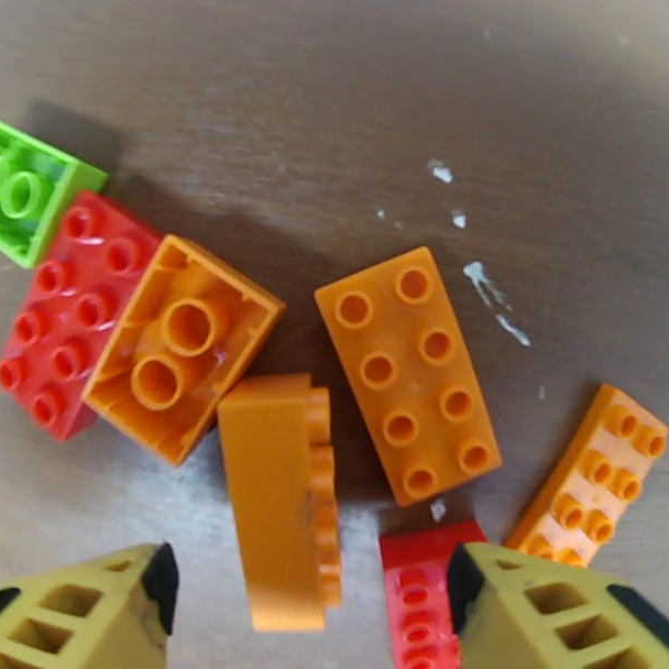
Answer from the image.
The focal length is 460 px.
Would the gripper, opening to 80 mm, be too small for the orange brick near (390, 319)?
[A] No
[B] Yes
A

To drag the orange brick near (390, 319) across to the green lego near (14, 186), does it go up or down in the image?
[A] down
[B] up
B

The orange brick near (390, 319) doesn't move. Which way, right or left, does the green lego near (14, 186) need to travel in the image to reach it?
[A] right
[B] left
A

